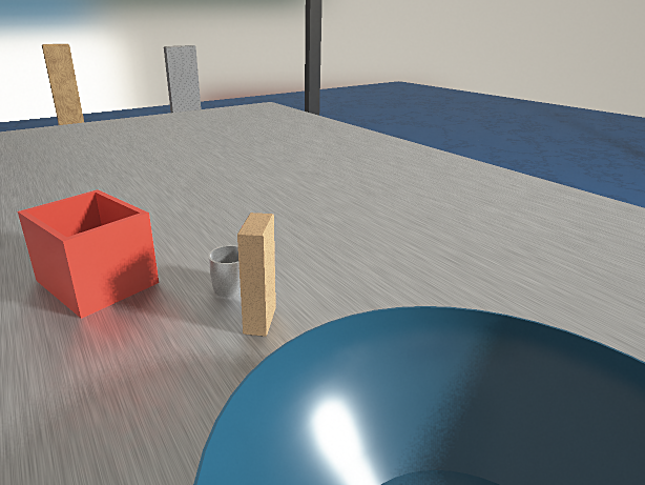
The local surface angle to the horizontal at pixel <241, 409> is 75 deg.
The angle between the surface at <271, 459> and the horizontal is 52 deg.
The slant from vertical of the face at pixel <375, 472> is 52 deg.
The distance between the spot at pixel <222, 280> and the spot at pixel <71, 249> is 11.6cm.
